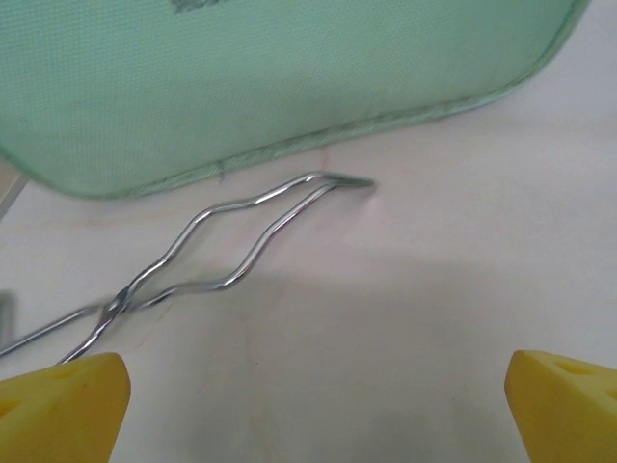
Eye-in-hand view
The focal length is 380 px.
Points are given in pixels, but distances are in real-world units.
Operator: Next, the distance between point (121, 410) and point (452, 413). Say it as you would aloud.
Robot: One hundred five millimetres.
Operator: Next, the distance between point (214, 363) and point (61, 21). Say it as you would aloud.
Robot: One hundred thirty-four millimetres.
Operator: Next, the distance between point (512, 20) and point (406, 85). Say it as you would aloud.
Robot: Forty-five millimetres.
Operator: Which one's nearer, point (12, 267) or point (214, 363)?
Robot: Point (214, 363).
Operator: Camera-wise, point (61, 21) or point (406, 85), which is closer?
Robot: Point (61, 21).
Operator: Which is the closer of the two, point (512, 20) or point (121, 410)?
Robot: Point (121, 410).
